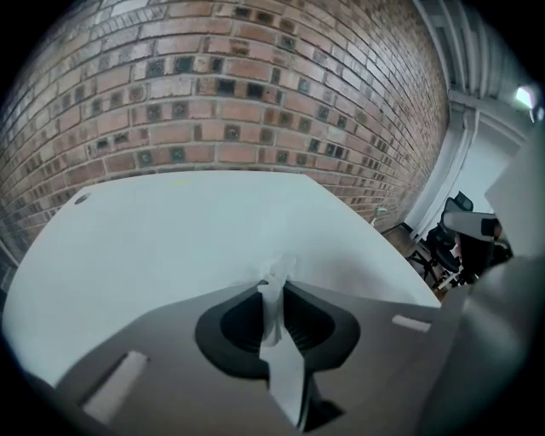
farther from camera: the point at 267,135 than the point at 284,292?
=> Yes.
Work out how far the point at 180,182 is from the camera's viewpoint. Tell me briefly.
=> The depth of the point at 180,182 is 10.5 inches.
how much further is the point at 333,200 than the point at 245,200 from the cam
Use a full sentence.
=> How much farther the point at 333,200 is than the point at 245,200 from the camera: 2.8 inches.
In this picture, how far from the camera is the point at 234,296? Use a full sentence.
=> From the viewpoint of this photo, the point at 234,296 is 3.0 inches away.
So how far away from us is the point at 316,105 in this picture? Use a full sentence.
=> The range from the camera to the point at 316,105 is 12.9 inches.
